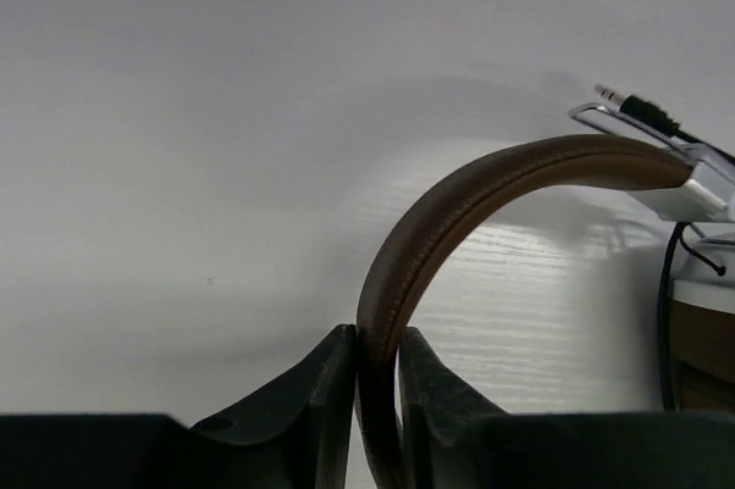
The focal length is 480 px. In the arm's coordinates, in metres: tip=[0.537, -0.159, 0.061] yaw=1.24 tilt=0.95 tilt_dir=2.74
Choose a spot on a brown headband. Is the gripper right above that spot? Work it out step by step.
Brown headband: at (612, 162)
Going straight down, the gripper lands at: (375, 334)
Gap right in the image: about 0.058 m
Gap up in the image: about 0.045 m
Image right, in the arm's axes = (cos(yaw), sin(yaw)) = (cos(1.24), sin(1.24)) = (0.325, 0.946)
Image up, in the arm's axes = (-sin(yaw), cos(yaw)) = (-0.946, 0.325)
Move = gap right * image right + gap up * image up = 0.058 * (0.325, 0.946) + 0.045 * (-0.946, 0.325) = (-0.024, 0.069) m
Target = tip + move = (0.537, -0.159) + (-0.024, 0.069) = (0.513, -0.090) m
Distance to move = sqrt((-0.024)^2 + 0.069^2) = 0.073 m
Lined up (within 0.02 m)? 0.073 >= 0.02, so no
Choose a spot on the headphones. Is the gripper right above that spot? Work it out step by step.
Headphones: at (690, 181)
Going straight down, the gripper lands at: (375, 334)
Gap right in the image: about 0.088 m
Gap up in the image: about 0.044 m
Image right, in the arm's axes = (cos(yaw), sin(yaw)) = (cos(1.24), sin(1.24)) = (0.325, 0.946)
Image up, in the arm's axes = (-sin(yaw), cos(yaw)) = (-0.946, 0.325)
Move = gap right * image right + gap up * image up = 0.088 * (0.325, 0.946) + 0.044 * (-0.946, 0.325) = (-0.013, 0.098) m
Target = tip + move = (0.537, -0.159) + (-0.013, 0.098) = (0.524, -0.061) m
Distance to move = sqrt((-0.013)^2 + 0.098^2) = 0.099 m
Lined up (within 0.02 m)? 0.099 >= 0.02, so no
